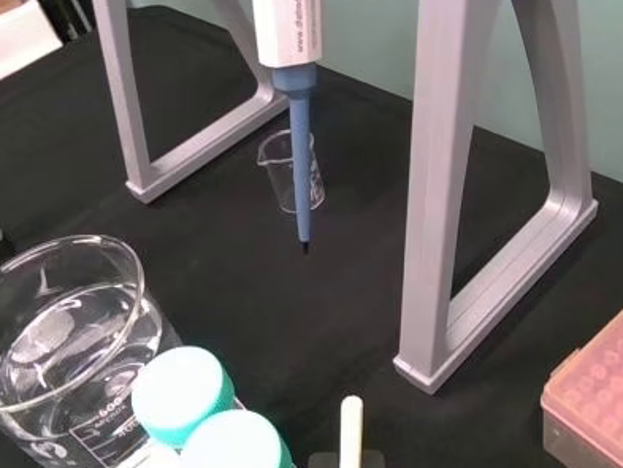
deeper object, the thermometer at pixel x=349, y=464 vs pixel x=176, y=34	Pixel x=176, y=34
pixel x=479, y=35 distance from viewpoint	23 cm
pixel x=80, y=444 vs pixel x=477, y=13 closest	Pixel x=477, y=13
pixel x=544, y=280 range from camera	37 cm
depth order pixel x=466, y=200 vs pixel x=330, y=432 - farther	Pixel x=466, y=200
